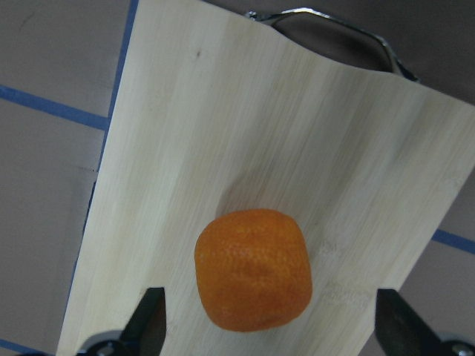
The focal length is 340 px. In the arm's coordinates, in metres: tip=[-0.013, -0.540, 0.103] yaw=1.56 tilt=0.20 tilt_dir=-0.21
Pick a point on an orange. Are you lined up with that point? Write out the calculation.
Orange: pixel (254, 277)
Spot straight below the gripper: (264, 266)
Error right in the image ≈ -0.005 m
Error up in the image ≈ -0.006 m
Image right, in the arm's axes = (cos(yaw), sin(yaw)) = (cos(1.56), sin(1.56)) = (0.011, 1.000)
Image up, in the arm's axes = (-sin(yaw), cos(yaw)) = (-1.000, 0.011)
Move = error right * image right + error up * image up = -0.005 * (0.011, 1.000) + (-0.006) * (-1.000, 0.011) = (0.006, -0.005) m
Goal = tip + move = (-0.013, -0.540) + (0.006, -0.005) = (-0.007, -0.545) m
Length of the move = sqrt(0.006^2 + (-0.005)^2) = 0.008 m
Lined up (within 0.02 m)? 0.008 < 0.02, so yes
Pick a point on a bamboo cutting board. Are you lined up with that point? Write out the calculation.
Bamboo cutting board: pixel (234, 119)
Spot straight below the gripper: (264, 266)
Error right in the image ≈ -0.018 m
Error up in the image ≈ 0.072 m
Image right, in the arm's axes = (cos(yaw), sin(yaw)) = (cos(1.56), sin(1.56)) = (0.011, 1.000)
Image up, in the arm's axes = (-sin(yaw), cos(yaw)) = (-1.000, 0.011)
Move = error right * image right + error up * image up = -0.018 * (0.011, 1.000) + 0.072 * (-1.000, 0.011) = (-0.072, -0.017) m
Goal = tip + move = (-0.013, -0.540) + (-0.072, -0.017) = (-0.085, -0.557) m
Length of the move = sqrt((-0.072)^2 + (-0.017)^2) = 0.074 m
Lined up (within 0.02 m)? 0.074 >= 0.02, so no
